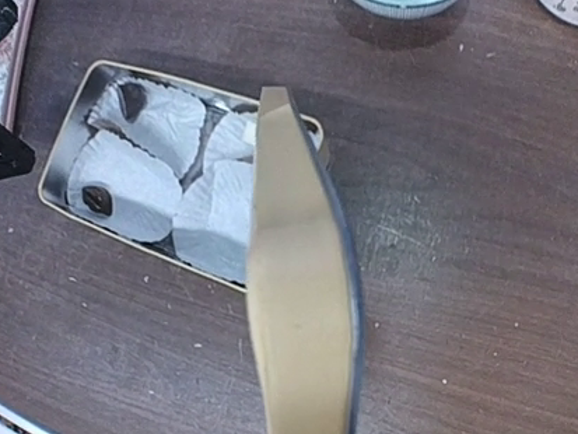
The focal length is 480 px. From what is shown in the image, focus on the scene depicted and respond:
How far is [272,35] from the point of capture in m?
0.36

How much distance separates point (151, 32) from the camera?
15.00 inches

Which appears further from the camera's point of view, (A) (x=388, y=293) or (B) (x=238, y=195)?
(B) (x=238, y=195)

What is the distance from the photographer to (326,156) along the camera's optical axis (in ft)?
1.10

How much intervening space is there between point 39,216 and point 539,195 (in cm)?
40.0

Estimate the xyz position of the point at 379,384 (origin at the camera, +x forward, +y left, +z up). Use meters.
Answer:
(0.307, -0.062, -0.114)

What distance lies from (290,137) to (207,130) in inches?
11.09

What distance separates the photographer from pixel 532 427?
11.09 inches

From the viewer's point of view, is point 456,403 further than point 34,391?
No

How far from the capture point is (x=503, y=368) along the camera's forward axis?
0.960 ft

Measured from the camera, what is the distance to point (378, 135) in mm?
333

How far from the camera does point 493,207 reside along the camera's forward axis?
0.31 metres

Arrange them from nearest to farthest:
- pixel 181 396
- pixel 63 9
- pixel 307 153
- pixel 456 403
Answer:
pixel 307 153 → pixel 456 403 → pixel 181 396 → pixel 63 9

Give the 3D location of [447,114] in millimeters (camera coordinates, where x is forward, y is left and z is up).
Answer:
(326, -114, 75)

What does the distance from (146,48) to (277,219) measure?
36.7 cm

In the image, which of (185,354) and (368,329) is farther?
(185,354)

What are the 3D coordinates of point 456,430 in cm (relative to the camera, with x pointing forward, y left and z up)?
(29.2, -11.5, -14.8)

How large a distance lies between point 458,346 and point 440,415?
5.0 centimetres

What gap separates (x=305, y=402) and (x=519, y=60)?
34.6cm

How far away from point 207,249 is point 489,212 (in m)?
0.20

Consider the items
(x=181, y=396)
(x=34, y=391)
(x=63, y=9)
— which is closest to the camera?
(x=181, y=396)

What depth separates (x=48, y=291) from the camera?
362 mm

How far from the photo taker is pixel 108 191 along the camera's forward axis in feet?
1.13
